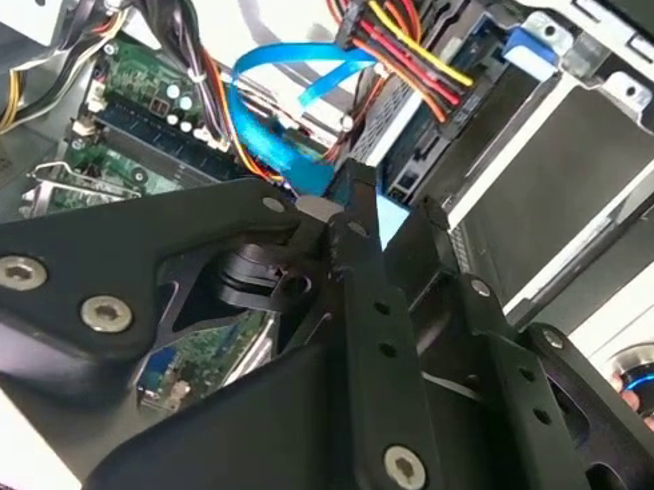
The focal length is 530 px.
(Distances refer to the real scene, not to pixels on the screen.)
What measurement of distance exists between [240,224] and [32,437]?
1.91 inches

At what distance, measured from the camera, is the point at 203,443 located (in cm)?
6.3

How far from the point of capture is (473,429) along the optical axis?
0.08 metres

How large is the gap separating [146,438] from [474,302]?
7.5cm

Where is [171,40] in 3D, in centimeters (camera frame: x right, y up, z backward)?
(-7.4, 9.8, -25.5)

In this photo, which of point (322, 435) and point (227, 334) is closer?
point (322, 435)

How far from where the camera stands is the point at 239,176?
34.3cm

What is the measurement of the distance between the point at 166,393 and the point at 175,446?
0.41 meters

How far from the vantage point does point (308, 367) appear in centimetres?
8.1

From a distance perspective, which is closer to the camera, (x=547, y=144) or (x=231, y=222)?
(x=231, y=222)

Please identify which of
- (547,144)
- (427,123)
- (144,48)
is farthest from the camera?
(144,48)

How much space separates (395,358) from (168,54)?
0.23m

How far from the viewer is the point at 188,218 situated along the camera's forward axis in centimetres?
9.5

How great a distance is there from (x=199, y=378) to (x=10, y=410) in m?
0.41

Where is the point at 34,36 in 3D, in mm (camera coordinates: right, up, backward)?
(-95, 67, -174)

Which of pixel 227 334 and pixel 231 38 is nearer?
pixel 231 38

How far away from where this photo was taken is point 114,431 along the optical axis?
68mm

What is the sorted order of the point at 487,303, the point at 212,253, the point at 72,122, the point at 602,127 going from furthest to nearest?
the point at 72,122, the point at 602,127, the point at 487,303, the point at 212,253

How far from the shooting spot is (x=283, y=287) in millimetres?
109

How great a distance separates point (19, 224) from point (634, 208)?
18.6 centimetres

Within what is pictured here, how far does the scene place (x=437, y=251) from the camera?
128 mm

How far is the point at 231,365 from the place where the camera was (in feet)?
1.21

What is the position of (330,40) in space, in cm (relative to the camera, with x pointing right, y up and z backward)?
(0.2, 12.5, -32.2)
